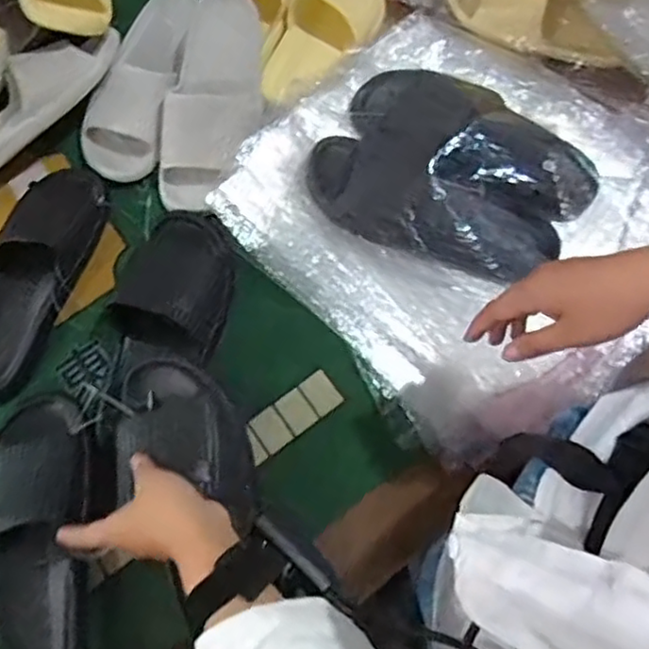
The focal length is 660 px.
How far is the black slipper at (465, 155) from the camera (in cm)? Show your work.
Opposite edges: (361, 86), (596, 194)
Real size parallel to the image plane ≈ 27.3 cm
Size in the image = sqrt((596 - 361)^2 + (194 - 86)^2) = 259 px
Distance from the camera = focal length * real size / size in the image = 660 * 27.3 / 259 = 69.6 cm
